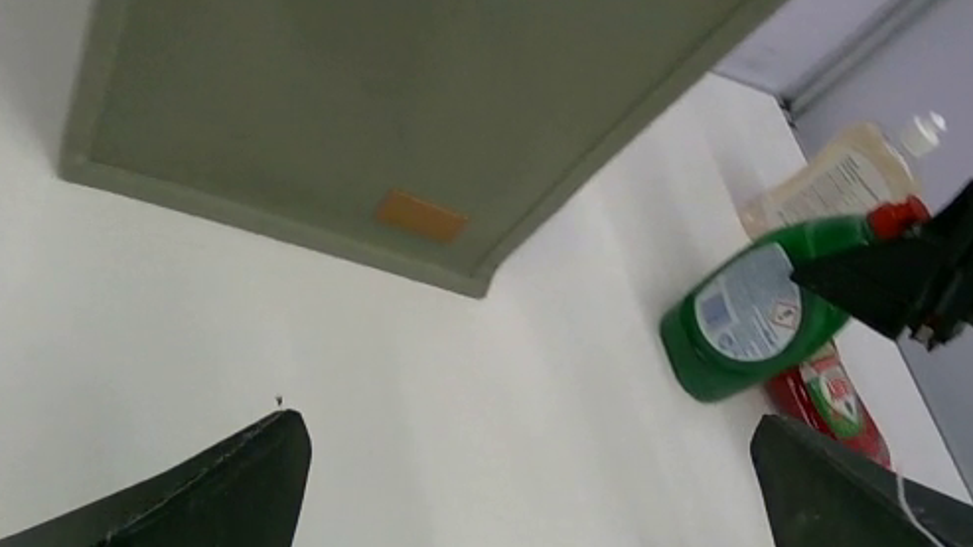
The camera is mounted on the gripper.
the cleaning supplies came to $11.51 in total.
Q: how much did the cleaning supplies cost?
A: they cost $11.51 in total.
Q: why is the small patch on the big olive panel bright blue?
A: the patch on the olive panel is actually orange-brown, not blue.
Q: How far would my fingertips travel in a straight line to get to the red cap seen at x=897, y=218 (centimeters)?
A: 37.8 cm
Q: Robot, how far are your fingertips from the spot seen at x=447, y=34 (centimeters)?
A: 25.2 cm
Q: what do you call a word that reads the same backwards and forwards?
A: a palindrome
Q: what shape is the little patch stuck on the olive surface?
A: it's roughly a rectangle.
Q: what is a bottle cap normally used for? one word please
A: sealing
